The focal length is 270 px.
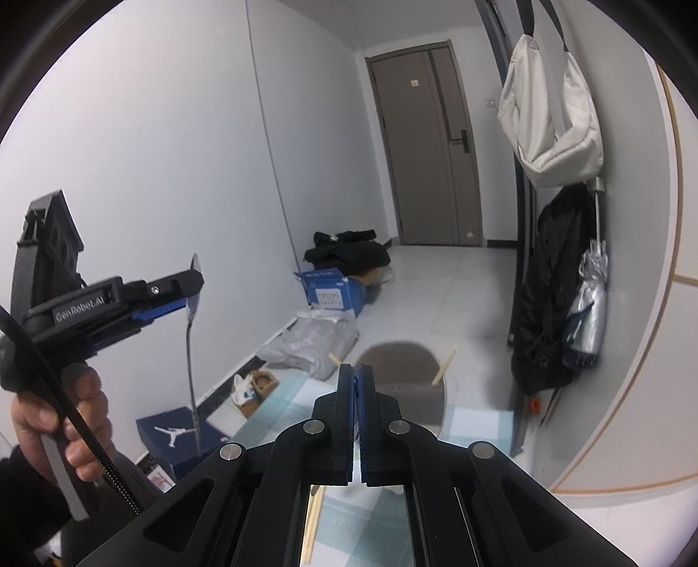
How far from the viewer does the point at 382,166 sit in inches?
92.37

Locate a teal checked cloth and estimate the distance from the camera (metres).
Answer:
[476,425], 0.355 metres

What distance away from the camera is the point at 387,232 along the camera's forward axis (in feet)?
8.60

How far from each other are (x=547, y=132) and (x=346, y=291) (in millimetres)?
1252

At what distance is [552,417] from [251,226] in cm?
140.1

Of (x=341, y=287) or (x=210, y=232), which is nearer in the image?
(x=210, y=232)

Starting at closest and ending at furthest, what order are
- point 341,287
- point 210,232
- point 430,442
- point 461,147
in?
point 430,442 → point 210,232 → point 341,287 → point 461,147

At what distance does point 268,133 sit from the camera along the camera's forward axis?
3.880 ft

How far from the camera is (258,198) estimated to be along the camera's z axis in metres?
1.20

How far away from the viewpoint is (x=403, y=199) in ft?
8.14

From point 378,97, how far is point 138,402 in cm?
287.5

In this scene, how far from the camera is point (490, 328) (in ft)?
4.03

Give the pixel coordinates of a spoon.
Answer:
(192,311)

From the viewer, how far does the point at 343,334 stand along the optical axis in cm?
126.0

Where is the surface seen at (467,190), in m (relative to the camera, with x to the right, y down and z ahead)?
(0.991, -1.009, 2.127)

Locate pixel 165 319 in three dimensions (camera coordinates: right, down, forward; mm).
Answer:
(-735, 64, 843)

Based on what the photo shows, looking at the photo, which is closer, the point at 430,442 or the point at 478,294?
the point at 430,442

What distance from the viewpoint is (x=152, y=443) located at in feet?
1.95

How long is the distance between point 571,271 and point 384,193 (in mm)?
2346
